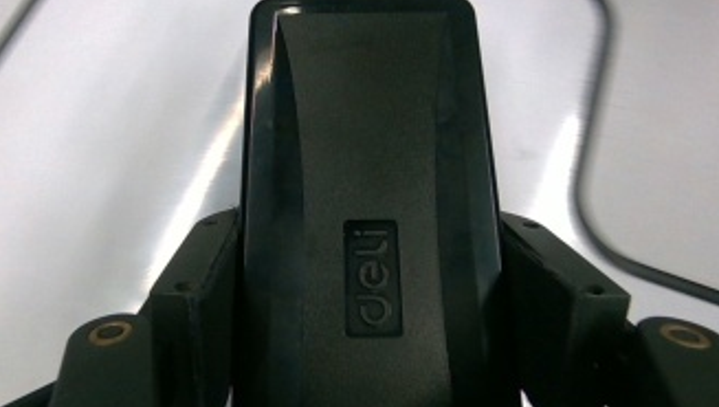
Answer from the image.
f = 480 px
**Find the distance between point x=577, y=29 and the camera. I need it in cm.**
Approximately 14.3 cm.

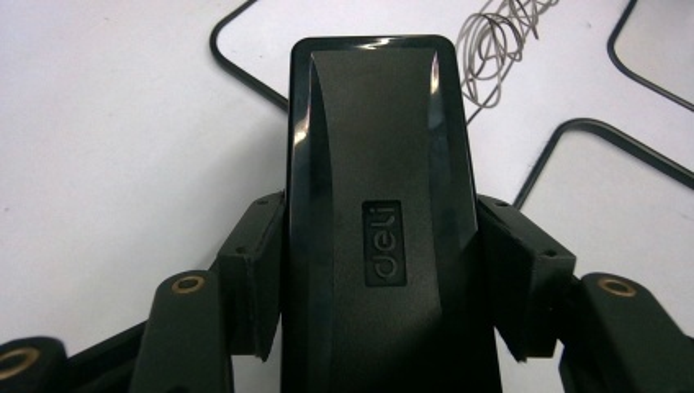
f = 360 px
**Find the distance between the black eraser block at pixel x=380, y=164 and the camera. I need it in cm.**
Approximately 8.5 cm.

